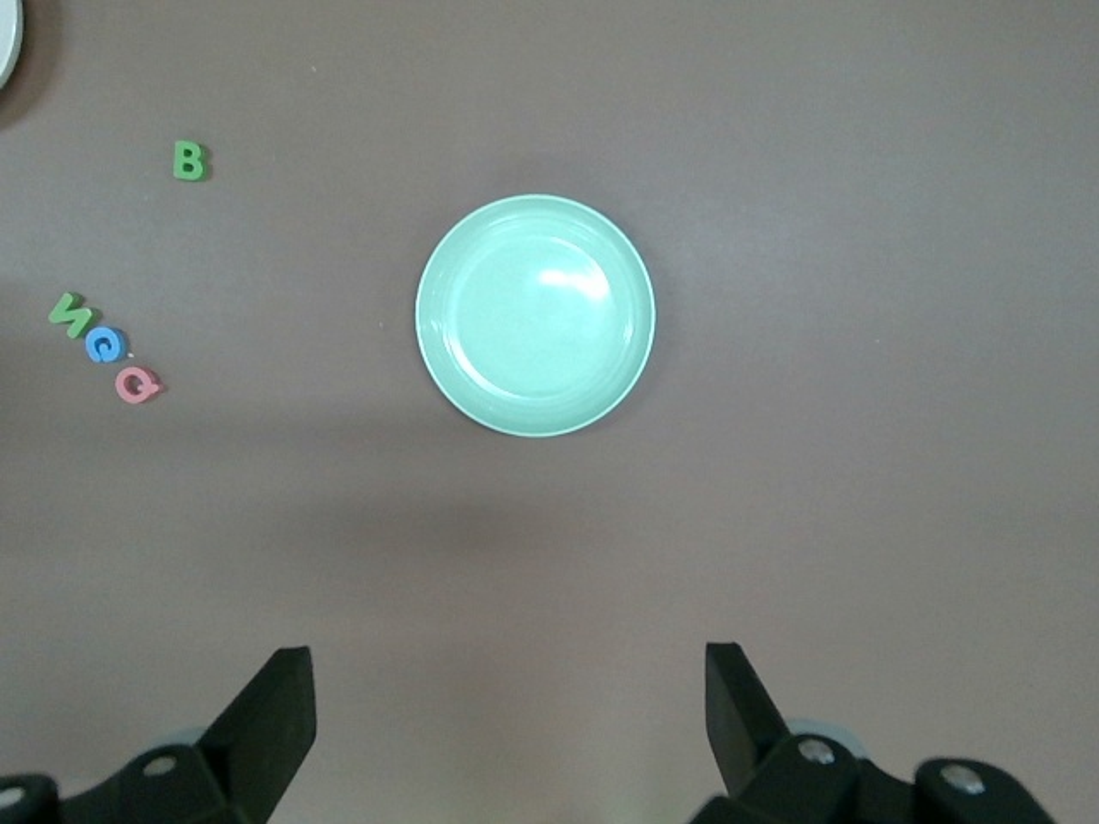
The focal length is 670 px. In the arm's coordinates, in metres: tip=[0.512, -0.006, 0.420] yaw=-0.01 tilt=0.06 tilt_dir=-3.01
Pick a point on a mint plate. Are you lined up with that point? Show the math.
Mint plate: at (536, 315)
Where the gripper would land: (564, 426)
Offset right in the image: about -0.023 m
Offset up in the image: about 0.094 m
Image right, in the arm's axes = (cos(yaw), sin(yaw)) = (cos(-0.01), sin(-0.01)) = (1.000, -0.010)
Image up, in the arm's axes = (-sin(yaw), cos(yaw)) = (0.010, 1.000)
Move = offset right * image right + offset up * image up = -0.023 * (1.000, -0.010) + 0.094 * (0.010, 1.000) = (-0.022, 0.094) m
New position = tip + move = (0.512, -0.006) + (-0.022, 0.094) = (0.490, 0.088) m
Length of the move = sqrt((-0.022)^2 + 0.094^2) = 0.097 m
Lined up (within 0.02 m)? 0.097 >= 0.02, so no
